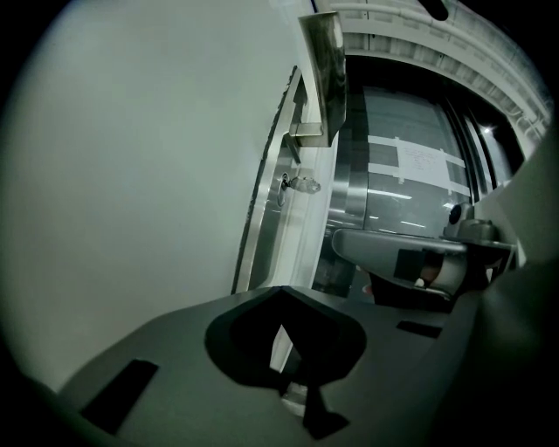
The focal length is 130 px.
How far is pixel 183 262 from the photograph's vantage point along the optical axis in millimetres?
70

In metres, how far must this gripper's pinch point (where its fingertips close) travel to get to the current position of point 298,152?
0.153

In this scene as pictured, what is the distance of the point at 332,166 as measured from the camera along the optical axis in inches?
10.42

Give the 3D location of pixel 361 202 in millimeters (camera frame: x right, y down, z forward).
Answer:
(361, -88, 522)

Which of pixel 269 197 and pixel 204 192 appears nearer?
pixel 204 192

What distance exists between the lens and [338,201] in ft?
1.780

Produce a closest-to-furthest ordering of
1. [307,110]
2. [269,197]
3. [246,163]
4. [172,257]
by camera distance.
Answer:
[172,257] < [246,163] < [269,197] < [307,110]

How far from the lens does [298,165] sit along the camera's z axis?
17.6 centimetres

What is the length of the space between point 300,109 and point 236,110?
0.443 feet

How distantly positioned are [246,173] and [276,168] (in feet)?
0.110

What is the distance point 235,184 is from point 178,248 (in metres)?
0.062

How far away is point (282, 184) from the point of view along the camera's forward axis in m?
0.146

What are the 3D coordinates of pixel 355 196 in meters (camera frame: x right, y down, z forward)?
(0.337, -0.116, 0.533)

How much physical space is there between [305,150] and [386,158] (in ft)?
1.999

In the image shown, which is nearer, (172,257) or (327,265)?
(172,257)

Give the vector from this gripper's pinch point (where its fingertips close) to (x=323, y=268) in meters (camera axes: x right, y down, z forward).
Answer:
(0.181, 0.142, 0.417)

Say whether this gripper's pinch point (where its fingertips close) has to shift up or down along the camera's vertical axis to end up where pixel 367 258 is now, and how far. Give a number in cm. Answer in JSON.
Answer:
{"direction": "up", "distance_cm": 2.8}

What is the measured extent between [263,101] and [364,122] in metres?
0.799

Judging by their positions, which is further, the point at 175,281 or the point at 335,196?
the point at 335,196

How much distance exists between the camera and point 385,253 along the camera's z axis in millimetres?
71

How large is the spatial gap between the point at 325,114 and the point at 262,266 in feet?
0.547

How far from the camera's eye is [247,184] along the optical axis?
0.113 m

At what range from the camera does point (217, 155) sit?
0.255ft

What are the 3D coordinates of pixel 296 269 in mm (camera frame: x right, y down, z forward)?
(27, 73, 199)

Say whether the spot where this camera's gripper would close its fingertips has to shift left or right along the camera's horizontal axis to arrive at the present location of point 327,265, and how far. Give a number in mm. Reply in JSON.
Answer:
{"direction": "right", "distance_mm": 195}

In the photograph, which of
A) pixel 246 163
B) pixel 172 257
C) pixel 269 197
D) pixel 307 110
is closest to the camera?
pixel 172 257

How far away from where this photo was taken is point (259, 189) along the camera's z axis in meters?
0.125
